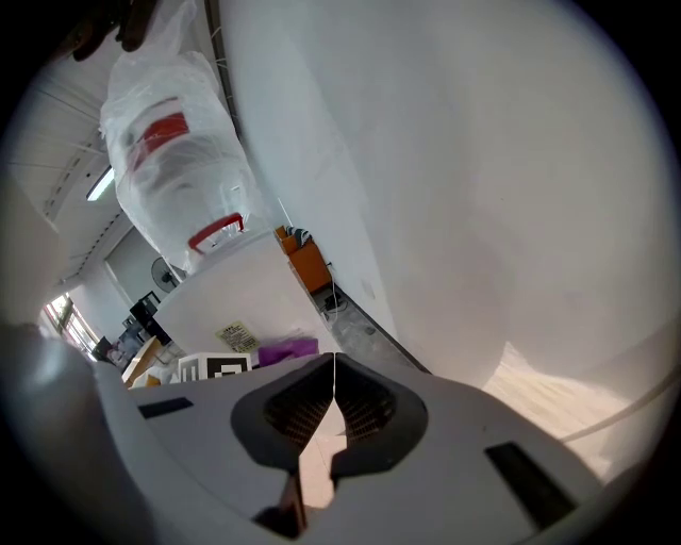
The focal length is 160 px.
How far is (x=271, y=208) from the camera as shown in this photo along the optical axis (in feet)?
9.34

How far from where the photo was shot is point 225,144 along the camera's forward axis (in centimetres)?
21.3

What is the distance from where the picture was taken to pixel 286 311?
0.905 ft

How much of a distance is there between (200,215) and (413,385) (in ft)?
1.15

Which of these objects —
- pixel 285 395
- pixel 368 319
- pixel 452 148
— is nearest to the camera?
pixel 285 395

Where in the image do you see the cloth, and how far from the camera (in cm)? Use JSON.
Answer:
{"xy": [287, 348], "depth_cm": 28.3}

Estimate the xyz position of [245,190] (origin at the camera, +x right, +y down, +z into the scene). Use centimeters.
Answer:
(-17.4, -15.7, 25.7)

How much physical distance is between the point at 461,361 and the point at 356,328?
30.86 inches

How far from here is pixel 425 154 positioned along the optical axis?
20.5 cm

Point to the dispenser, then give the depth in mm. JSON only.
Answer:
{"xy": [230, 308], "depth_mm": 236}

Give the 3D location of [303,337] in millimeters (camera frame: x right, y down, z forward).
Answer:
(-69, 132, 309)

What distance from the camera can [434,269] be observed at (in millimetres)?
327

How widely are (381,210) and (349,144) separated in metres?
0.19

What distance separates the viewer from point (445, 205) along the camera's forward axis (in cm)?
22.7

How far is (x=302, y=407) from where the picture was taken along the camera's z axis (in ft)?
0.23

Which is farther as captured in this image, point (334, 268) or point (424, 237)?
point (334, 268)

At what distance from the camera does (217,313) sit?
0.756ft

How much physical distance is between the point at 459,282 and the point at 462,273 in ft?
0.09

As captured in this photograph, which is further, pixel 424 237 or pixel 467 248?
pixel 424 237
